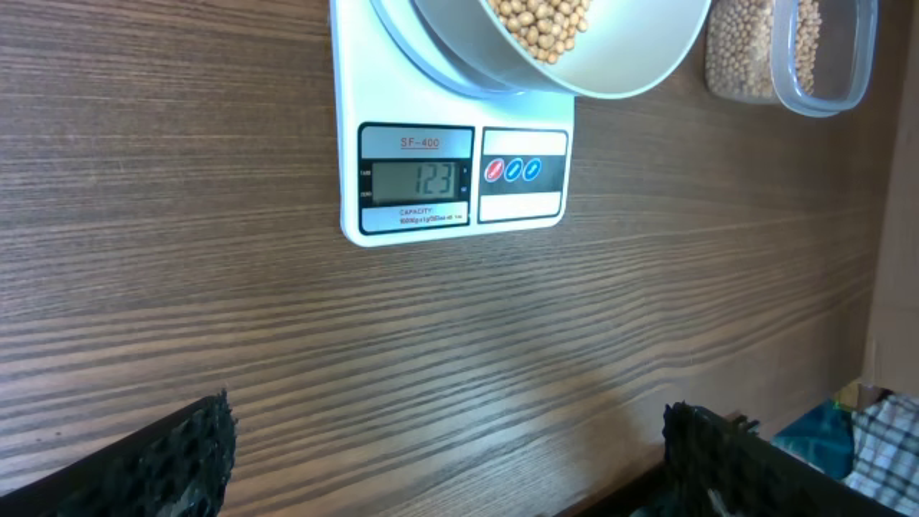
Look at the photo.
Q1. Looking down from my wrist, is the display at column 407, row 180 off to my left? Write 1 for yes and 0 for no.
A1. 1

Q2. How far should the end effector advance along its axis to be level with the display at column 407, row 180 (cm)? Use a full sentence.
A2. The fingertips would draw even with the display at column 407, row 180 after a forward move of 16.4 centimetres.

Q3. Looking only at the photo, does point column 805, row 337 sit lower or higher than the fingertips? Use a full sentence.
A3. In the photo, point column 805, row 337 appears higher than the fingertips.

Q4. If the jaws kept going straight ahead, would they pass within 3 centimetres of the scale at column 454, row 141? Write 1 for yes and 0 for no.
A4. 1

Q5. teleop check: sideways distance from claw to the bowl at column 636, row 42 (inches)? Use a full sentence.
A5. Taken left-right from the claw, the bowl at column 636, row 42 is located 3.5 inches to the right.

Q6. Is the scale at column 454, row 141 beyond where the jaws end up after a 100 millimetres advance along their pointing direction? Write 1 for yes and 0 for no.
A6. 1

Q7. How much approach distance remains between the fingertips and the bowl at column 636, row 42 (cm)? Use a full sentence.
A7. Counting only the direction the gripper points, the bowl at column 636, row 42 is ahead of the jaw tips by 18.9 centimetres.

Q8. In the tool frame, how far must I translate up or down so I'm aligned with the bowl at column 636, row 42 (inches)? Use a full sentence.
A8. For the arm to point straight at the bowl at column 636, row 42, its up/down shift in the gripper's frame is 2.7 inches up.

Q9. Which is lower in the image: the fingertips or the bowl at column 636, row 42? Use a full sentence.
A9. The fingertips are lower in the image.

